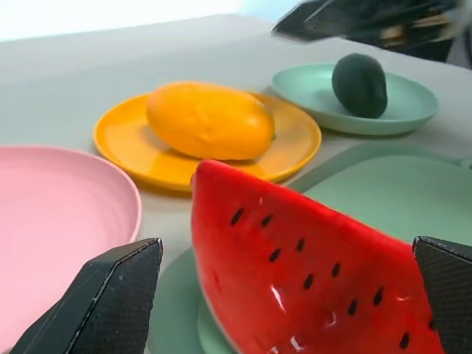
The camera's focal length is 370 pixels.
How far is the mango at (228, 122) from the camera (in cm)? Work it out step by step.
Physical size ~ 10.4 cm
Opposite edges: (146, 115), (274, 127)
Apparent size = sqrt((274 - 146)**2 + (127 - 115)**2) = 129 px
Distance = focal length * physical size / apparent size = 370 * 10.4 / 129 = 29.8 cm
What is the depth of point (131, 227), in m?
0.225
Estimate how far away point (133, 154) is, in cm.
30.3
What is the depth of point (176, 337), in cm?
17.3
